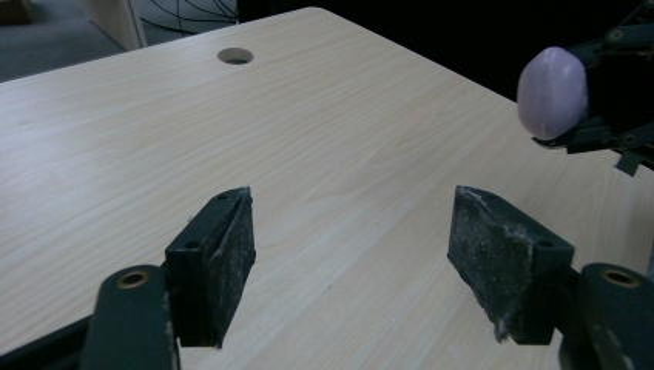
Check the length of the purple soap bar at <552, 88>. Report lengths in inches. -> 2.1
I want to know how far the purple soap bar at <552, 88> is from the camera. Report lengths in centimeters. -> 18.7
